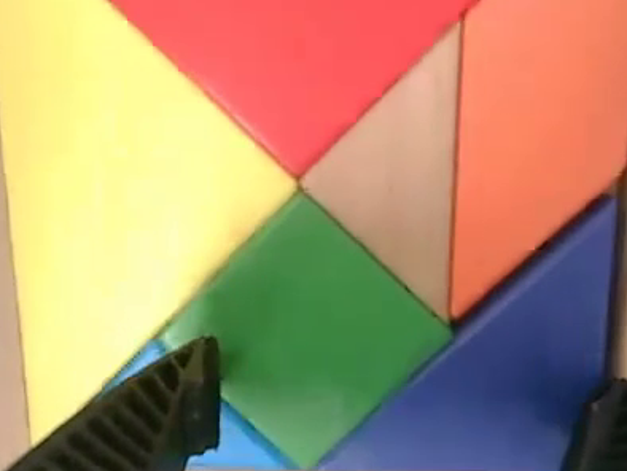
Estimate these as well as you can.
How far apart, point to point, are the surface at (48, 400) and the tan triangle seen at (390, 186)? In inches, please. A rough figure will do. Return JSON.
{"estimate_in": 3}
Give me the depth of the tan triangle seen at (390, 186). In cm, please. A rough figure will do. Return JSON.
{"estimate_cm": 13}
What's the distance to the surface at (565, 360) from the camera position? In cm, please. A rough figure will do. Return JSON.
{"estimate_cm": 13}
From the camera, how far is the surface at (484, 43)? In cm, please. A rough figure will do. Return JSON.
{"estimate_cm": 12}
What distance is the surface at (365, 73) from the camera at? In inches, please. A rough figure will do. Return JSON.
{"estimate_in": 5}
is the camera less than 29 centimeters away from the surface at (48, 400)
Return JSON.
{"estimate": true}
